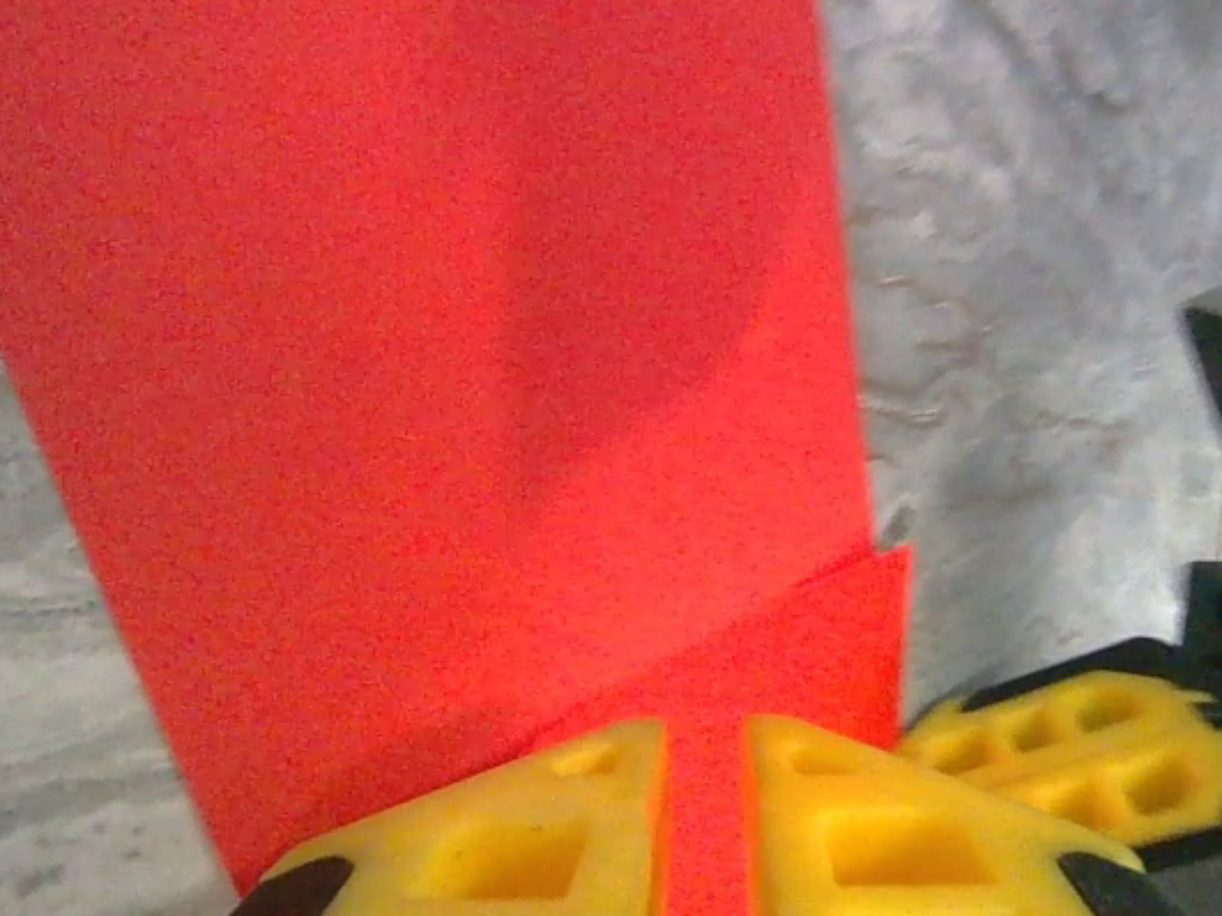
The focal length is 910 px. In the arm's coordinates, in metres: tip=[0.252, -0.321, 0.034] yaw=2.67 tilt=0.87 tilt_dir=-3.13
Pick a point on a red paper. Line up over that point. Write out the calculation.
Red paper: pixel (387, 205)
Where the gripper would land: (571, 710)
Gap right in the image ≈ -0.022 m
Gap up in the image ≈ 0.056 m
Image right, in the arm's axes = (cos(yaw), sin(yaw)) = (cos(2.67), sin(2.67)) = (-0.891, 0.454)
Image up, in the arm's axes = (-sin(yaw), cos(yaw)) = (-0.454, -0.891)
Move = gap right × image right + gap up × image up = -0.022 × (-0.891, 0.454) + 0.056 × (-0.454, -0.891) = (-0.006, -0.060) m
Goal = tip + move = (0.252, -0.321) + (-0.006, -0.060) = (0.246, -0.381) m
Length of the move = √((-0.006)² + (-0.060)²) = 0.060 m
Lined up before the move (within 0.02 m)? 0.060 ≥ 0.02, so no
